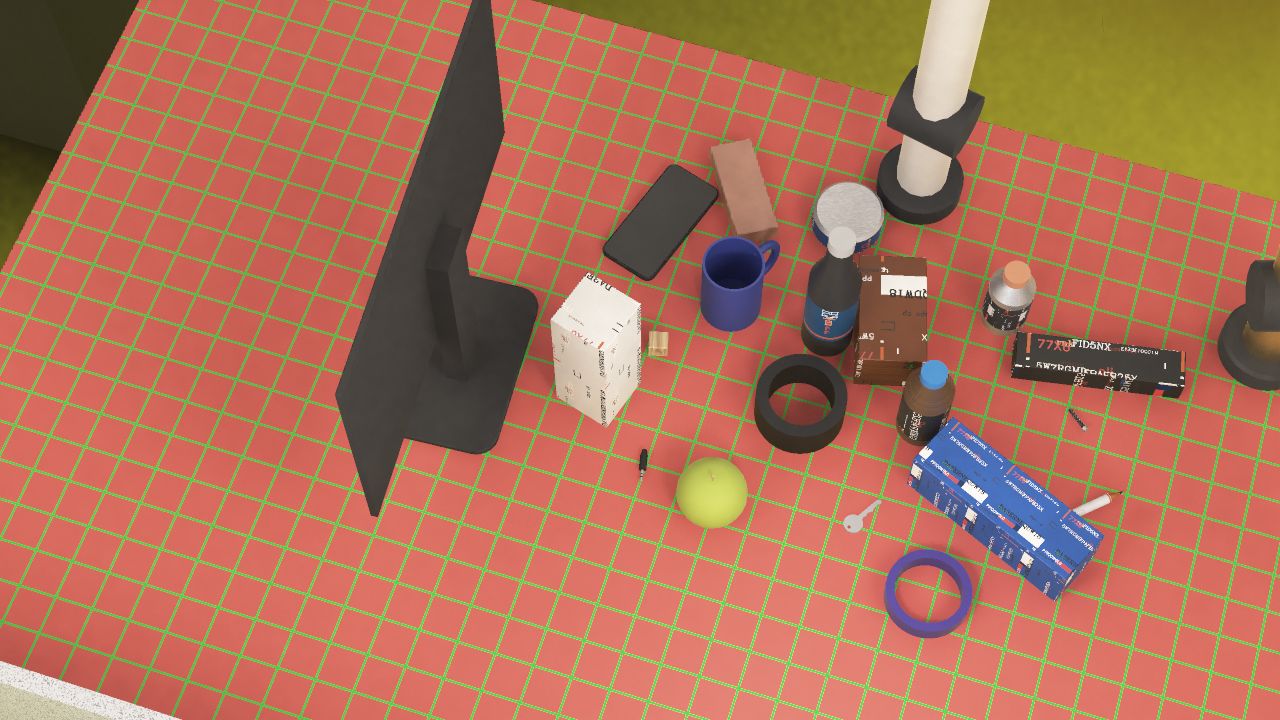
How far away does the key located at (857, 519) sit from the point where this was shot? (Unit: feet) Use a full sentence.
From the viewpoint of this photo, the key located at (857, 519) is 8.1ft away.
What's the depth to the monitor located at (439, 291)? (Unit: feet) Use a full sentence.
The monitor located at (439, 291) has a depth from the camera of 7.7ft.
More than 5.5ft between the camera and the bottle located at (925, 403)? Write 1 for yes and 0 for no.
1
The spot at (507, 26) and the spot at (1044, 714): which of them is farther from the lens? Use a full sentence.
Of the spot at (507, 26) and the spot at (1044, 714), the one with the larger depth is the spot at (507, 26).
